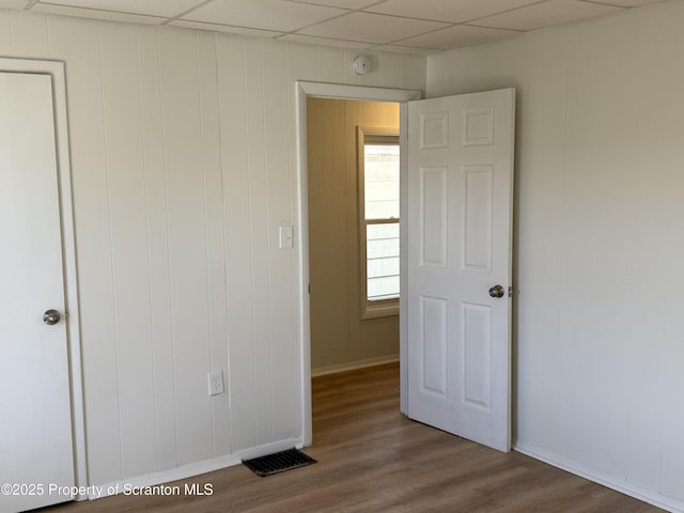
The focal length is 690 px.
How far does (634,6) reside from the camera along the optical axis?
3.14m

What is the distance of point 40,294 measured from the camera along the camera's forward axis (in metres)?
3.16

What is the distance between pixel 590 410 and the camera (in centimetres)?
353

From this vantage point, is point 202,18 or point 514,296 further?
point 514,296

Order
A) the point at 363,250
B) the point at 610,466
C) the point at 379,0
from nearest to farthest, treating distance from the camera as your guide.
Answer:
the point at 379,0, the point at 610,466, the point at 363,250

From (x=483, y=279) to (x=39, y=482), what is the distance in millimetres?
2498

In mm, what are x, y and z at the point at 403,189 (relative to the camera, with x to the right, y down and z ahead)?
(388, -421, 4352)

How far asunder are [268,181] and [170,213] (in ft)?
1.90

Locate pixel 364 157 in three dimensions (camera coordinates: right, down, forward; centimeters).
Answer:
(19, -81, 562)

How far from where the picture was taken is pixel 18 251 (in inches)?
122

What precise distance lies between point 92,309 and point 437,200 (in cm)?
204

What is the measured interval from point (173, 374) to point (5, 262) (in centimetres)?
99

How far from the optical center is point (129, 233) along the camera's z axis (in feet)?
11.1

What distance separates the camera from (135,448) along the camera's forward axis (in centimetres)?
348

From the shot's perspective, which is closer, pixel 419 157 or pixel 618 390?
pixel 618 390

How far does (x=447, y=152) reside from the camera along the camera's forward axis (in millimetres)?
4043

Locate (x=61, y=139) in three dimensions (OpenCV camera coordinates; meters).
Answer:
(-1.29, -0.54, 3.17)

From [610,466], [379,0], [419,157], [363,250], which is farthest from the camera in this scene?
[363,250]

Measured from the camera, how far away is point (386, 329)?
19.2ft

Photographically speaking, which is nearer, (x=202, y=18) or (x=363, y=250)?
(x=202, y=18)

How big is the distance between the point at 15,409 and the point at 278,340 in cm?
137

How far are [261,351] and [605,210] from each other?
1.95 m

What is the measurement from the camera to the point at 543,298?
3.74 metres
